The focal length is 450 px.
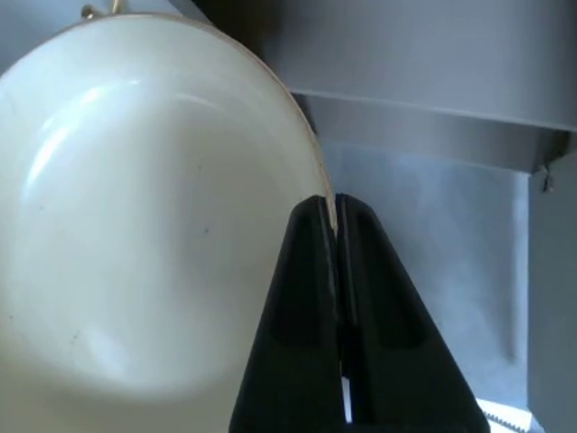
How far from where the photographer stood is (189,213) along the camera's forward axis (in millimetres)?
172

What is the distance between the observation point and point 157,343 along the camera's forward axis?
17.0cm

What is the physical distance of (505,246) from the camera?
86.1cm

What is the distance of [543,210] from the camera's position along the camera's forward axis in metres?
0.62

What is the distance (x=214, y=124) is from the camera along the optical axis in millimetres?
167

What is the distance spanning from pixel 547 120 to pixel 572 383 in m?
0.30

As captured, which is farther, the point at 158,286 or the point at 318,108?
the point at 318,108

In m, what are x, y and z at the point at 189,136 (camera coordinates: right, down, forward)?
(-0.037, -0.030, 0.170)

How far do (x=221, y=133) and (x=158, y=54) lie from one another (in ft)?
0.11

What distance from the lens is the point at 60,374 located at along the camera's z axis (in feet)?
0.54

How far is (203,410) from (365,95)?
1.528 feet

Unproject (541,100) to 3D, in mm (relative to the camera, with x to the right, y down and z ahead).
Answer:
(279, -128, 496)

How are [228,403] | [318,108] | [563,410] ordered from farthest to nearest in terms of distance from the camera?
[318,108]
[563,410]
[228,403]

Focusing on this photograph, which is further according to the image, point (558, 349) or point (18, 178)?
point (558, 349)

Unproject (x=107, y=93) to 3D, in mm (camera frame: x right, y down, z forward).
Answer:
(-68, -46, 172)

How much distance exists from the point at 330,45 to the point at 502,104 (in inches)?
8.51

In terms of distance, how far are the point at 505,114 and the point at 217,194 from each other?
0.45m

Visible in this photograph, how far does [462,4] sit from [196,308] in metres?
0.51

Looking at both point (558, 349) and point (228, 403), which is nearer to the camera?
point (228, 403)

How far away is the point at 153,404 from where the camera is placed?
0.16m

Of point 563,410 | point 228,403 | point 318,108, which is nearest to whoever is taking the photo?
point 228,403

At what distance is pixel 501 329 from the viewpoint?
0.86 m

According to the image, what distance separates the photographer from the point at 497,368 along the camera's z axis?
0.86 metres
